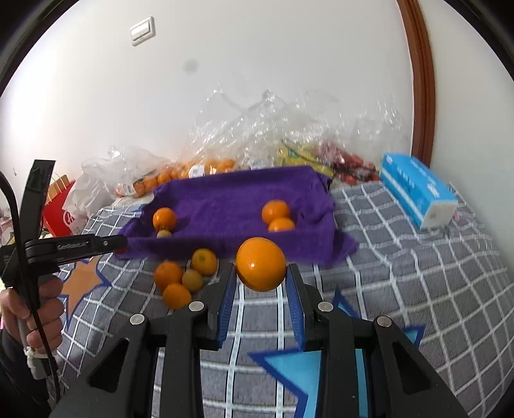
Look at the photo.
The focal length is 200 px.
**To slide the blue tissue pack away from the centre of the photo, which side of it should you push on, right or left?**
Left

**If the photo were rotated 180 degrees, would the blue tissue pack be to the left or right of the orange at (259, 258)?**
Left

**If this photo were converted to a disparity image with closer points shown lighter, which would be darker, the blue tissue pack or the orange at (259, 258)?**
The blue tissue pack

